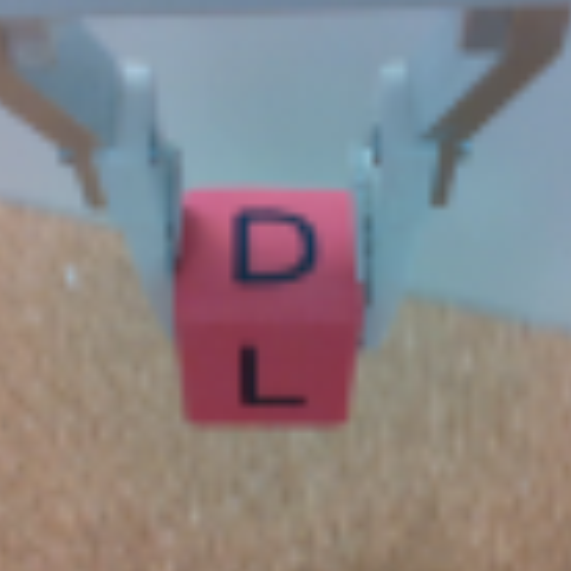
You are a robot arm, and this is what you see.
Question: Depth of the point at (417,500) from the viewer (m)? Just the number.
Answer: 0.299

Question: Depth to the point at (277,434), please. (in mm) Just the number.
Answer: 314

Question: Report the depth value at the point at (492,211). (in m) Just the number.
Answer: 0.347

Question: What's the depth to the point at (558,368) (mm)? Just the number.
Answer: 350

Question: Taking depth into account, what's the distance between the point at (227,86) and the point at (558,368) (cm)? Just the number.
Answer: 17.6

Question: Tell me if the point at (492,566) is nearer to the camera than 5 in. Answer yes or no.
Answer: no

